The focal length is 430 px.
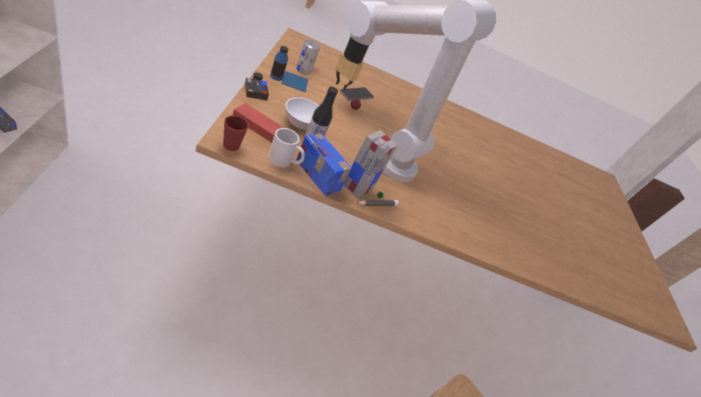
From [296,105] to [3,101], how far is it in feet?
4.185

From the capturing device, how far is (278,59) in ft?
5.120

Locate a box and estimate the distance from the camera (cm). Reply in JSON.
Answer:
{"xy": [256, 88], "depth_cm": 148.7}

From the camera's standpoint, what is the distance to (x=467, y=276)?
2521mm

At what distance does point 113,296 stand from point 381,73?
1.478 m

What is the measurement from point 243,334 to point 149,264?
51.1 cm

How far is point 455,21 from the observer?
1.148 meters

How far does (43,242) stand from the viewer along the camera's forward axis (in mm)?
1749

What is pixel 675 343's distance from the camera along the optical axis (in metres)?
1.451

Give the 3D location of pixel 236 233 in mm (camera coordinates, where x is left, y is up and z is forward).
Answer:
(563, -174, 2129)

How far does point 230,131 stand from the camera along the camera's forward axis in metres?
1.213

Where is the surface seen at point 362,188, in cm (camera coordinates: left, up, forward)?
(-3.6, 2.9, 130.6)

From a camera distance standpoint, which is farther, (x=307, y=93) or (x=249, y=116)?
(x=307, y=93)

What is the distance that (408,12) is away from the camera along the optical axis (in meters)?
1.258

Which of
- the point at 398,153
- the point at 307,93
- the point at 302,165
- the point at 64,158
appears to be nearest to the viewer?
the point at 302,165

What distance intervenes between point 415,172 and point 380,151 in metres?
0.308

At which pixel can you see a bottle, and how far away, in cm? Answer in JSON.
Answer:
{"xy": [322, 114], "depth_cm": 130.2}

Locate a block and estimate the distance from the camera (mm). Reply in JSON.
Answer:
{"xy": [258, 121], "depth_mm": 1360}

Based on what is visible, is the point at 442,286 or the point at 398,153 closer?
the point at 398,153

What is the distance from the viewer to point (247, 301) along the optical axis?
1.903 meters
